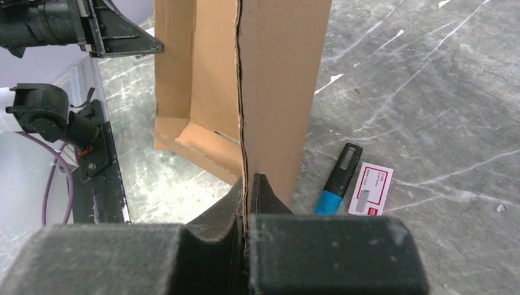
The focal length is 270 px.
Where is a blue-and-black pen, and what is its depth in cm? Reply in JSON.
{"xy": [338, 181], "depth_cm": 33.9}
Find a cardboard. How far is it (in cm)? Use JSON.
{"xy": [228, 106], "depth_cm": 41.9}
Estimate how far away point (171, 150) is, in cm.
47.5
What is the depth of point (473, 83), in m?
0.340
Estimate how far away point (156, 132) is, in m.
0.463
